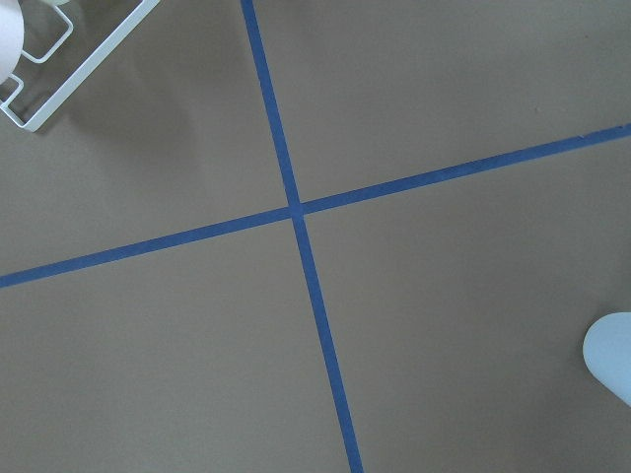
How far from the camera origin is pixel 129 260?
38.3 centimetres

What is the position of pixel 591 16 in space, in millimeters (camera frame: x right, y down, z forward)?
(220, -178, 364)

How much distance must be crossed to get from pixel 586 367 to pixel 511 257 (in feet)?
0.336

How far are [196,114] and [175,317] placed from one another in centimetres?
17.0

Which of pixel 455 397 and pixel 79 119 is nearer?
pixel 455 397

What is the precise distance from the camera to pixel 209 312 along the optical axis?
1.239 ft

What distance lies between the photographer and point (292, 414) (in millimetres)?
371

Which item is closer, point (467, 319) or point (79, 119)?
point (467, 319)

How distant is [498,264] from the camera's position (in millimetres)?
363

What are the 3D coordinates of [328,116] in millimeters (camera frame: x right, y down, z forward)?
(10, -100, 375)

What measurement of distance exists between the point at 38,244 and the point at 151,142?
130mm

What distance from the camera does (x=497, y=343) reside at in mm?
361

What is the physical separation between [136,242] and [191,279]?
5.6 cm

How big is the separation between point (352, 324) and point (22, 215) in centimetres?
29.5

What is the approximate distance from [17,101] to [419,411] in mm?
425

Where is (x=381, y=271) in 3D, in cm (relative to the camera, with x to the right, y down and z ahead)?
(5.2, 2.6, 36.9)

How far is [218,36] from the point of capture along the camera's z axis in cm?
38.3

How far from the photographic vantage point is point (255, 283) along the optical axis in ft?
1.232

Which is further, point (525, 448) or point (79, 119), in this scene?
point (79, 119)

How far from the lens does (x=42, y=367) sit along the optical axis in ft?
1.266

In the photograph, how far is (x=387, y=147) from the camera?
0.372 meters
